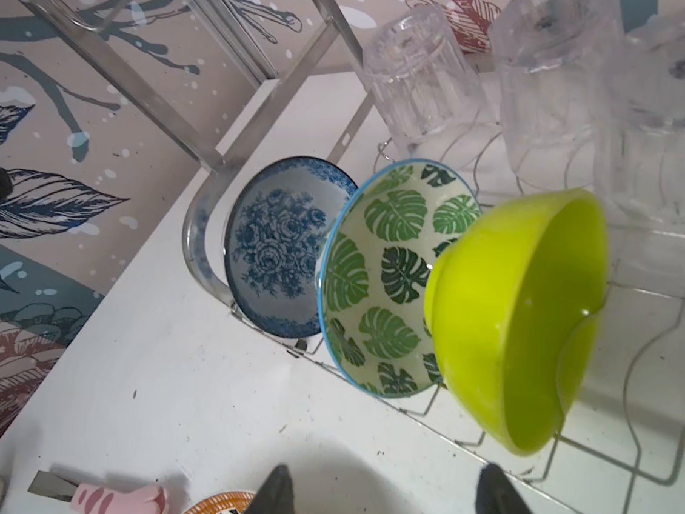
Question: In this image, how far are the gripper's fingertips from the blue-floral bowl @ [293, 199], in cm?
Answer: About 22.5 cm from the blue-floral bowl @ [293, 199].

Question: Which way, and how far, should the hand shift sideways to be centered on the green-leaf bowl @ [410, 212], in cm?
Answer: Something like 1.8 cm right.

